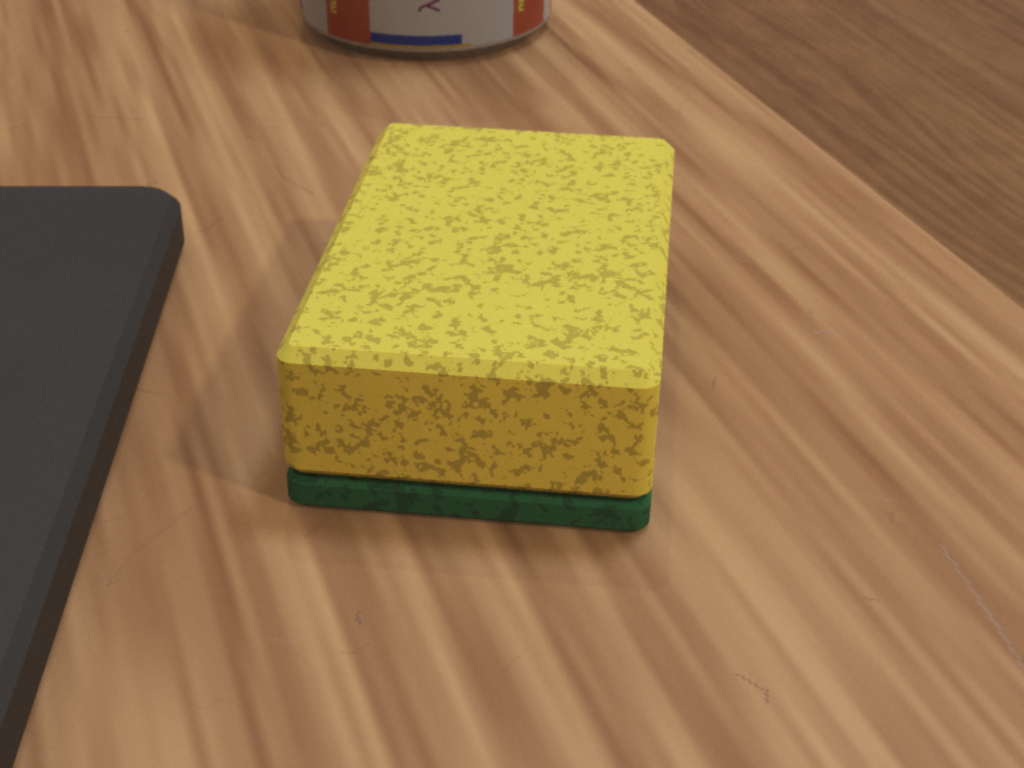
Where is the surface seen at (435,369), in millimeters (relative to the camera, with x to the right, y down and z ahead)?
(-12, -2, 233)

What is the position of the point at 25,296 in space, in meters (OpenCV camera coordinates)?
(-0.092, -0.016, 0.284)

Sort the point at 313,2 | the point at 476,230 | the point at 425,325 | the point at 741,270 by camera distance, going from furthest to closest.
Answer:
the point at 313,2
the point at 741,270
the point at 476,230
the point at 425,325

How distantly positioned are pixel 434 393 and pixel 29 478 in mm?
65

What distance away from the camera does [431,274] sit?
0.255 meters

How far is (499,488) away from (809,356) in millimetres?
79

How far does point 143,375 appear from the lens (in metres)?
0.284

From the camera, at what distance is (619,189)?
284 millimetres

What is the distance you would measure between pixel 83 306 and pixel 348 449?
0.071m

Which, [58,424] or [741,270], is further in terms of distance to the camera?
[741,270]

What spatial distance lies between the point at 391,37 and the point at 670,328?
15.7 cm

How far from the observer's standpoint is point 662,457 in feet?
0.865

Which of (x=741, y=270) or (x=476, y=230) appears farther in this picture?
(x=741, y=270)

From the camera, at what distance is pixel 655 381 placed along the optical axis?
23.1 centimetres

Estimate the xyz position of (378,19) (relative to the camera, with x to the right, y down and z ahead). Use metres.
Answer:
(-0.037, -0.100, 0.415)

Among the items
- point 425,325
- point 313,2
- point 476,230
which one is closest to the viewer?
point 425,325

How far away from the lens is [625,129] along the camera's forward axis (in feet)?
1.262

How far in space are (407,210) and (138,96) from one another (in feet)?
0.502

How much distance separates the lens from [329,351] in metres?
0.235

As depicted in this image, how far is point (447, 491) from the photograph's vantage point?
0.805 ft

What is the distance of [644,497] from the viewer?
0.800 ft

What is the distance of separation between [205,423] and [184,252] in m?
0.067
